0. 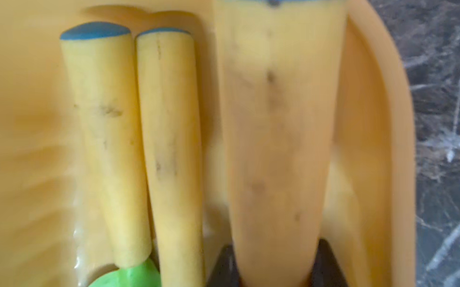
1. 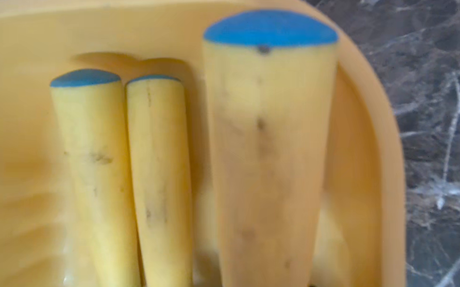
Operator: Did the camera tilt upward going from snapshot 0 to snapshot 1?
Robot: Yes.
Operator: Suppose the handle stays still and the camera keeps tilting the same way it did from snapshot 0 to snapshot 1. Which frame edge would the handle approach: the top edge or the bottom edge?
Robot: The bottom edge.
